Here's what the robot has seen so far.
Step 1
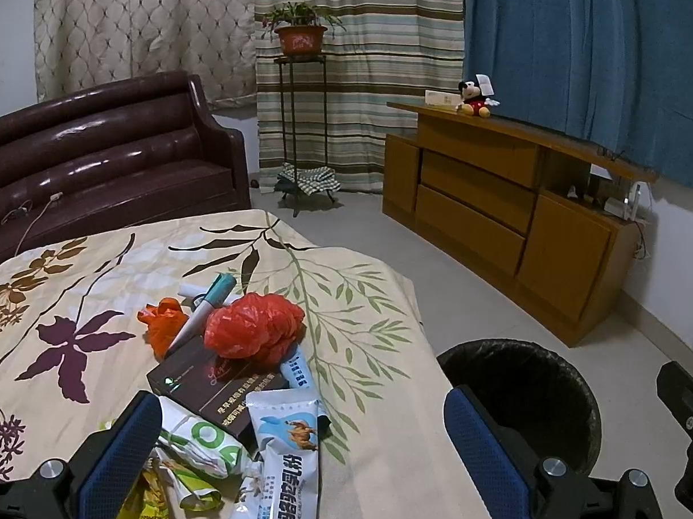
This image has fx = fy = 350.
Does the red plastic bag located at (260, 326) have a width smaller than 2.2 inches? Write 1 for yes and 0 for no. 1
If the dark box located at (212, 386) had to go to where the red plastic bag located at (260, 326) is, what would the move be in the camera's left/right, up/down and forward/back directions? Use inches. Right by 1.3 inches, up by 1.6 inches, forward by 0.2 inches.
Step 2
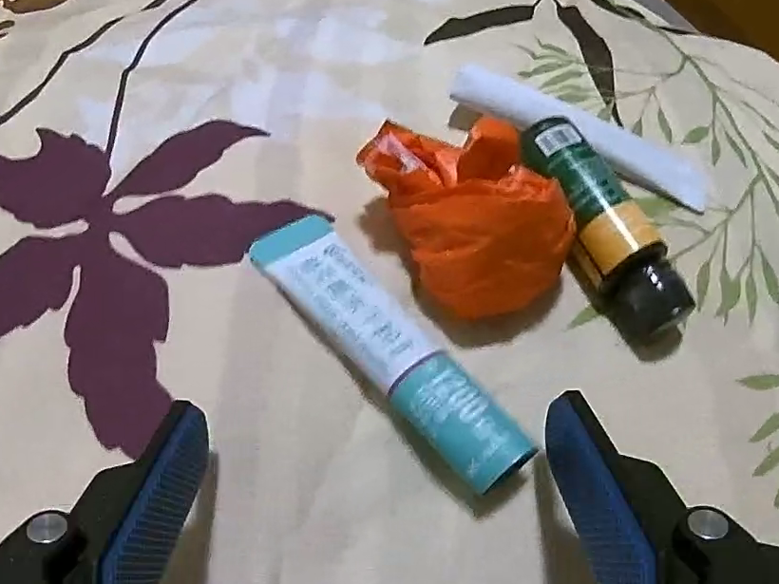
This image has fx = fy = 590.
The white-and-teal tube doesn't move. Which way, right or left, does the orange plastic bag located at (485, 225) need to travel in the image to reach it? Left.
